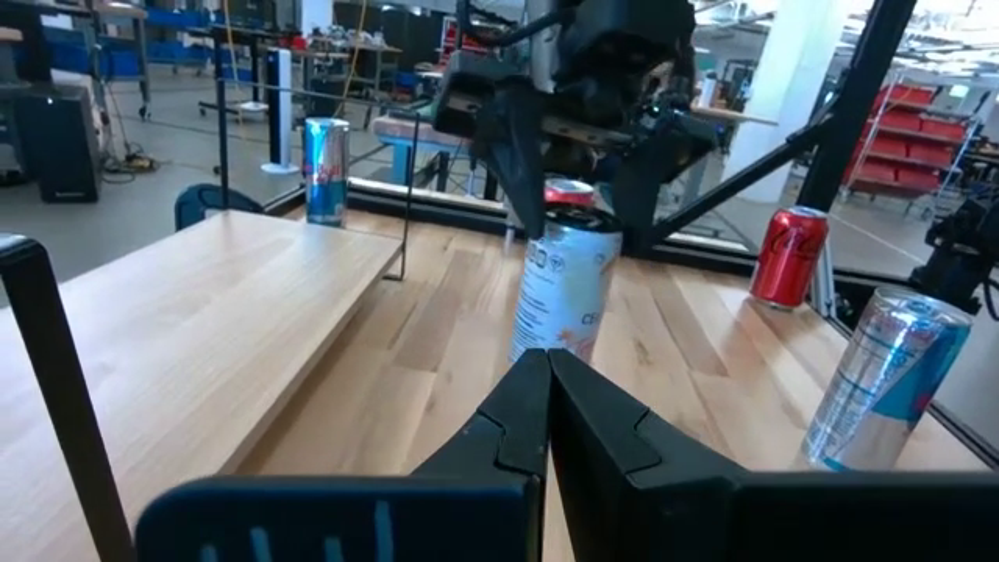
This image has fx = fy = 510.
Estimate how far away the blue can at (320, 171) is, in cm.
64.0
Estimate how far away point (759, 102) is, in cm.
391.4
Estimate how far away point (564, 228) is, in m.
0.284
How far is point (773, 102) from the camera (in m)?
3.879
